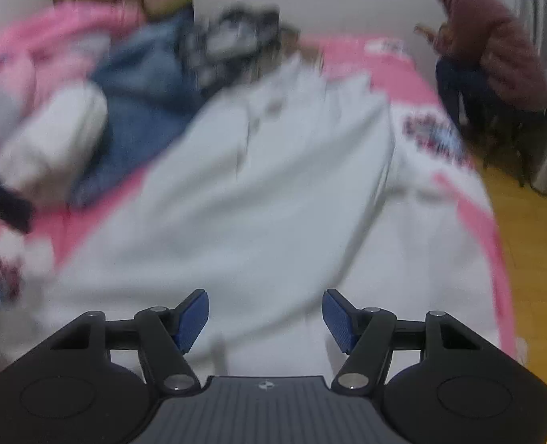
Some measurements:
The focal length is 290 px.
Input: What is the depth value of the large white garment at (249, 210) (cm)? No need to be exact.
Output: 26 cm from the camera.
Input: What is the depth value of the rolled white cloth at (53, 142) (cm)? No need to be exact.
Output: 29 cm from the camera.
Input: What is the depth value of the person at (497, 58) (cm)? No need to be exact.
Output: 72 cm from the camera.
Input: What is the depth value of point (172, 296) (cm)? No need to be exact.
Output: 21 cm from the camera.
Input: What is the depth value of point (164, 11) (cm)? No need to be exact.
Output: 109 cm from the camera.
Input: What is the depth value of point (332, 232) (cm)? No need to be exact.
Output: 23 cm from the camera.
